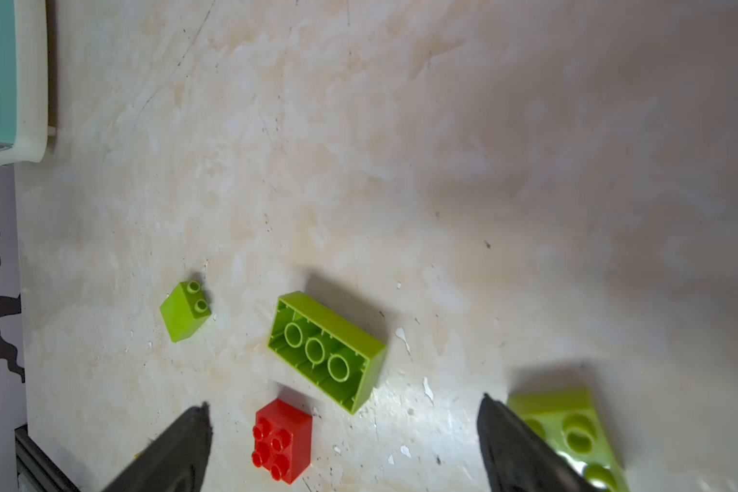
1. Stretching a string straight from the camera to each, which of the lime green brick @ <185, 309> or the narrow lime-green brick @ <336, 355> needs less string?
the narrow lime-green brick
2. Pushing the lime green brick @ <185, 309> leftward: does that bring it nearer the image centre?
no
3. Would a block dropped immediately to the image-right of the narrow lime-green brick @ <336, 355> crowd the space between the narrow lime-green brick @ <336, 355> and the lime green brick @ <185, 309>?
no
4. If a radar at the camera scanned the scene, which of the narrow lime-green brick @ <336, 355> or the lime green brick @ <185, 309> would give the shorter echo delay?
the narrow lime-green brick
